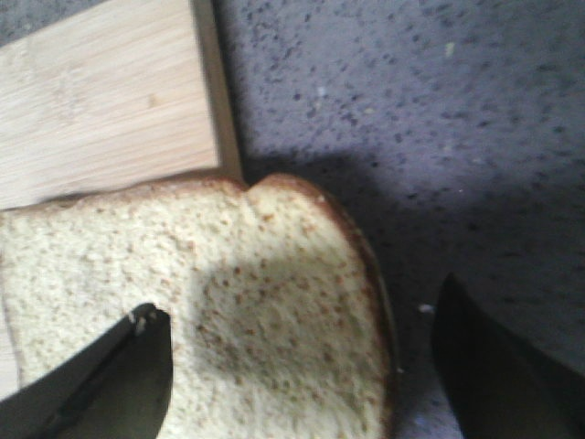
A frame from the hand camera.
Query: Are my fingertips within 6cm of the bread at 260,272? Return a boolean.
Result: True
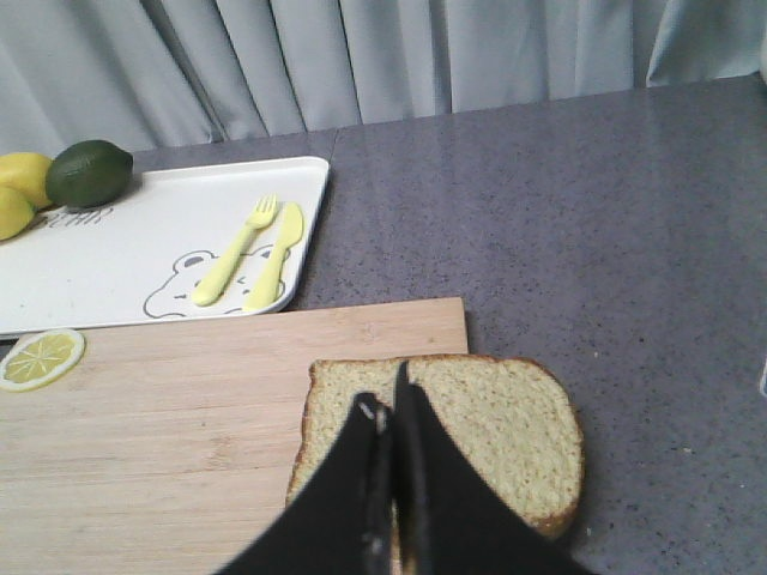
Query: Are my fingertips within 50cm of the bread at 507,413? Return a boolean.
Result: True
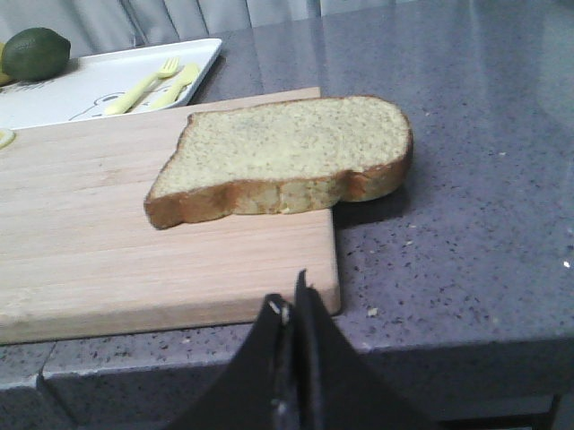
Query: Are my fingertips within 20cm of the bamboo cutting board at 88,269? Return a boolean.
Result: True
